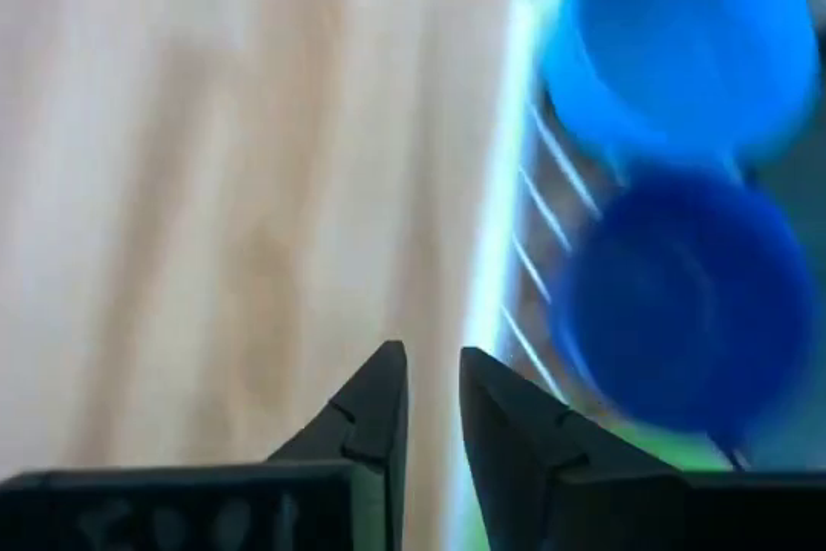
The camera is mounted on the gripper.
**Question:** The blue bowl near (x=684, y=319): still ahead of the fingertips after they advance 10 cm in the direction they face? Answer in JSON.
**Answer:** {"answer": true}

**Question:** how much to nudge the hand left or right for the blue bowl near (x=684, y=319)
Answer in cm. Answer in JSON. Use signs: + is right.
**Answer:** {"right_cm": 13.5}

